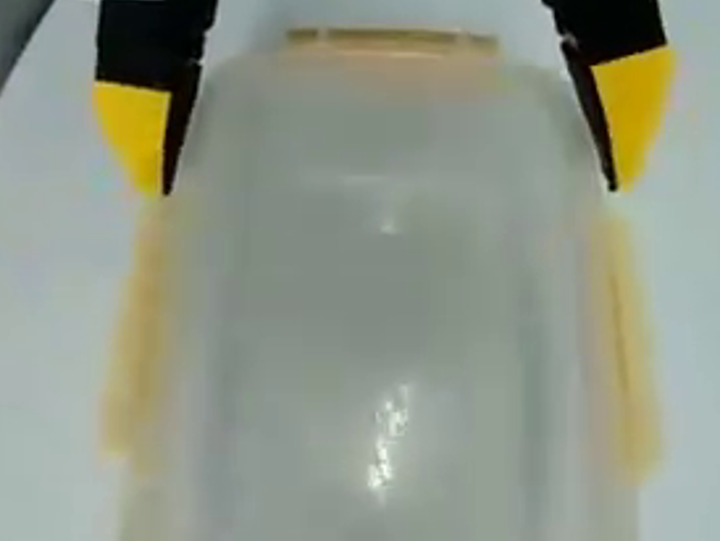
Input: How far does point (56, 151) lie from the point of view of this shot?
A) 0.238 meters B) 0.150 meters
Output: A) 0.238 meters
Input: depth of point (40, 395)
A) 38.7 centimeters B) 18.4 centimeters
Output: B) 18.4 centimeters
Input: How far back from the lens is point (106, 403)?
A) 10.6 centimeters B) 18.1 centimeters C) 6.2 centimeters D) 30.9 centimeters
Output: B) 18.1 centimeters
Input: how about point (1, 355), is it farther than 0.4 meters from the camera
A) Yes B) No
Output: B) No
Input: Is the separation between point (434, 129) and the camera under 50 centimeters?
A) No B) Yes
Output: B) Yes
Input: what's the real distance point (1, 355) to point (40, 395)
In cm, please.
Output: 2.9 centimeters
